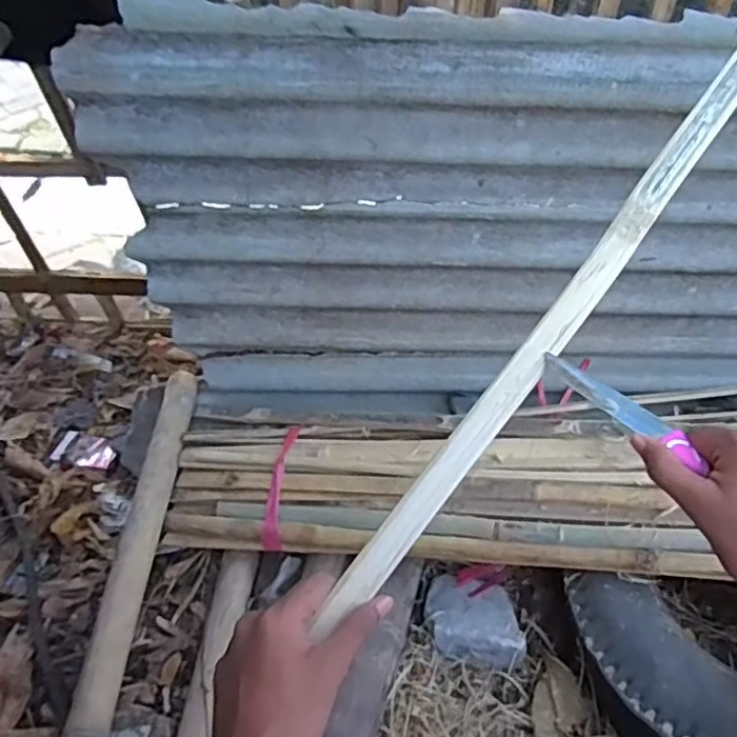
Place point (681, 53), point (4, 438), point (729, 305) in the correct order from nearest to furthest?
point (681, 53)
point (729, 305)
point (4, 438)

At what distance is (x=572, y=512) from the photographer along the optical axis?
850mm

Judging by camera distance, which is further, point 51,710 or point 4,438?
point 4,438

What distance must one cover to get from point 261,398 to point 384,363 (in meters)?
0.202

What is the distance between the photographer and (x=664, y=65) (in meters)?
0.747

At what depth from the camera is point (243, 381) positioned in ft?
3.670

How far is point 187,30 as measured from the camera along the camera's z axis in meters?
0.822

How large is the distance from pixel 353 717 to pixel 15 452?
727 mm

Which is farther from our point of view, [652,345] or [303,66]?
[652,345]

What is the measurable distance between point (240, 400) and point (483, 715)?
0.574m

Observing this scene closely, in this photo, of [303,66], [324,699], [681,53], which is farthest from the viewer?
[303,66]

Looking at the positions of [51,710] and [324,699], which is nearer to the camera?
[324,699]

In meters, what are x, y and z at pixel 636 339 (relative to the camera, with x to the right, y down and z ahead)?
(0.405, -0.044, 0.993)

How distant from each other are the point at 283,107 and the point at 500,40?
10.77 inches

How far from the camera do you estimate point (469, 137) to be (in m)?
0.841

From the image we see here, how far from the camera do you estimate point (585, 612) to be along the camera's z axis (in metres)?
0.835

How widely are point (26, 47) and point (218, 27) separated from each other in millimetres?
333

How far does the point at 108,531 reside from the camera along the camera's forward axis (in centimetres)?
113.3

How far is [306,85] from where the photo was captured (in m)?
0.830

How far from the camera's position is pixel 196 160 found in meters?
0.921

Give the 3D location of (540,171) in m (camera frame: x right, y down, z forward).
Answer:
(0.225, -0.255, 0.863)

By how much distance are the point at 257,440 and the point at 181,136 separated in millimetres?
434

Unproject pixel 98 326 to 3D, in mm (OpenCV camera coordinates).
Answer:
(-504, -83, 1420)
